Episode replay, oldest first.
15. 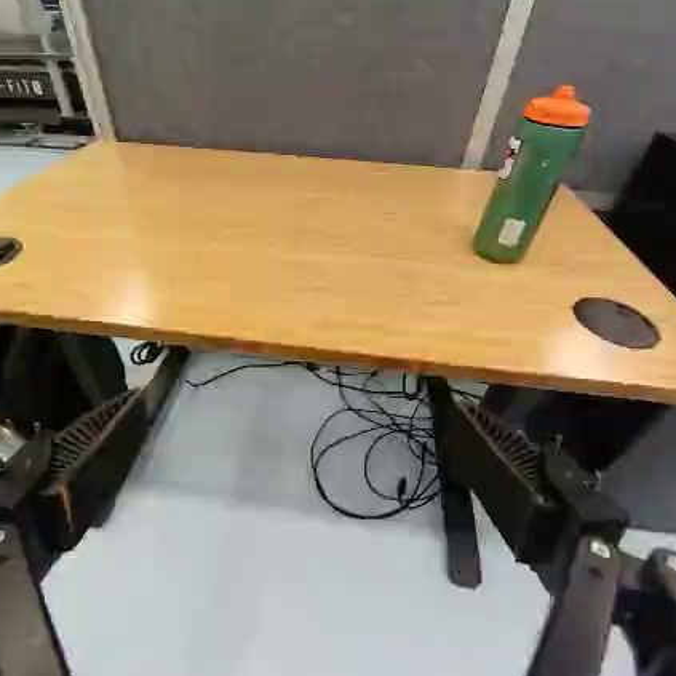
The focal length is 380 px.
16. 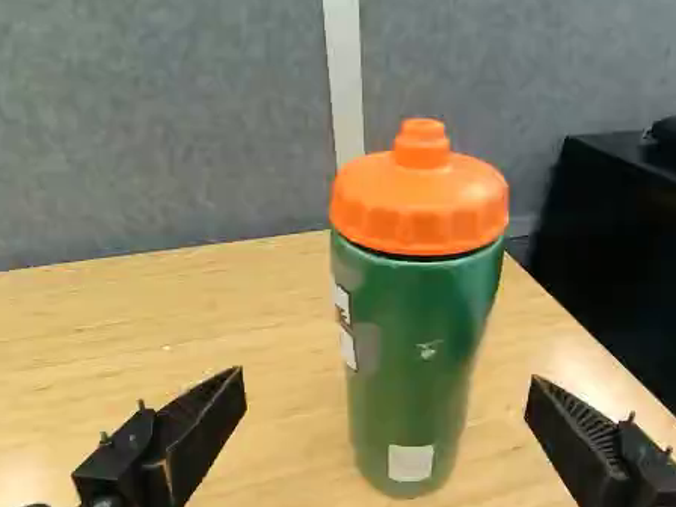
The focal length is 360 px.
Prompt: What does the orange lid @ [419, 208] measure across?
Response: Somewhere near 6.1 cm.

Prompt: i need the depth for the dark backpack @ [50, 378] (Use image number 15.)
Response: Maybe 81.3 cm.

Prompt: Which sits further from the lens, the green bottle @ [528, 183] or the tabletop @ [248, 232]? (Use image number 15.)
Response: The more distant is the tabletop.

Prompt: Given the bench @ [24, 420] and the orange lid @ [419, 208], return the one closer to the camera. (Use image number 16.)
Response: The orange lid is closer.

